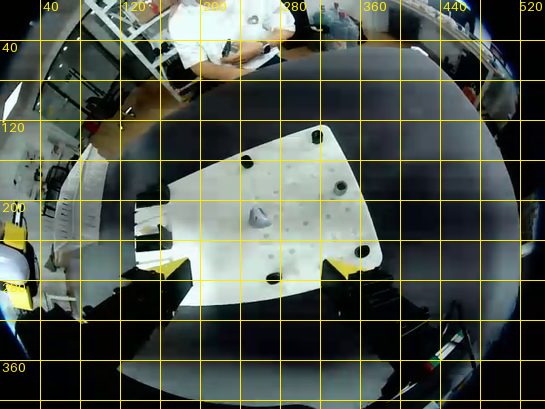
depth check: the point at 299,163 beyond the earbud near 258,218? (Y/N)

Y

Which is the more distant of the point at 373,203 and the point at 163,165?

point at 163,165

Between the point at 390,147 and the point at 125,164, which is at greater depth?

point at 125,164

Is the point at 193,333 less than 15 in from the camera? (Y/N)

Y

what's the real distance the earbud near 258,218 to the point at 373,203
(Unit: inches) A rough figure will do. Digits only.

4

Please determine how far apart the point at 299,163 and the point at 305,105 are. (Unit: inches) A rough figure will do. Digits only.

4

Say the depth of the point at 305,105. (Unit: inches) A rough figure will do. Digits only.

8

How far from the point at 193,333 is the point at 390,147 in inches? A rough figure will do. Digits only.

12

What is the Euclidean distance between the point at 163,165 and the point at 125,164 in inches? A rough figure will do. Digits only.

6

